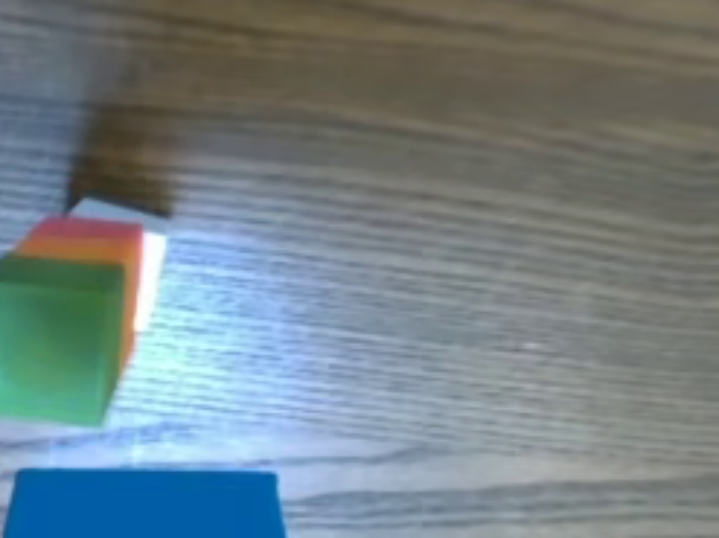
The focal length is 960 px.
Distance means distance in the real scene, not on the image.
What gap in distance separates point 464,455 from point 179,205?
0.111 metres

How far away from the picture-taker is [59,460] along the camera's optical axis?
27.4cm

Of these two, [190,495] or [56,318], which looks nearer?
[190,495]

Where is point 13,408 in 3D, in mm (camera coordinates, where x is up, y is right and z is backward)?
(-26, -65, -171)

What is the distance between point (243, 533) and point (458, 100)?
0.202 meters

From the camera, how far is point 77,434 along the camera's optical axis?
27.3 centimetres

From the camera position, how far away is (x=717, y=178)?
0.932ft

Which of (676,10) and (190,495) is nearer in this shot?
(190,495)

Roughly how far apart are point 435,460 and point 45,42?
0.537 feet

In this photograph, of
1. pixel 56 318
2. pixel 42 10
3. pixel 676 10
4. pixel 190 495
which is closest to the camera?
pixel 190 495

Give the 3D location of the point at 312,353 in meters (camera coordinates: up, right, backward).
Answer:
(-0.024, -0.014, -0.278)

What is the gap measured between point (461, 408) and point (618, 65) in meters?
0.101

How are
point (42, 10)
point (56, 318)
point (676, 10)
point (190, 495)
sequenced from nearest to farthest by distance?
1. point (190, 495)
2. point (56, 318)
3. point (42, 10)
4. point (676, 10)

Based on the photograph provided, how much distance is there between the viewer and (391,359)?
0.281 metres

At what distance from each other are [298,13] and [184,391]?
110 millimetres

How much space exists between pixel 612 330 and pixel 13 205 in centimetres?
17.2

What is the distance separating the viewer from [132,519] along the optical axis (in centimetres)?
8.3

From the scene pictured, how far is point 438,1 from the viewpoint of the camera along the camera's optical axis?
264 millimetres

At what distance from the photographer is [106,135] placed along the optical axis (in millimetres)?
258

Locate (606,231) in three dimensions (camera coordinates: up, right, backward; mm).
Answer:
(10, 65, -282)

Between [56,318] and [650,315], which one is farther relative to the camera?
[650,315]

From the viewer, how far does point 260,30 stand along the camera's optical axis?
25.9 centimetres

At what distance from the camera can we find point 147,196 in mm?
263
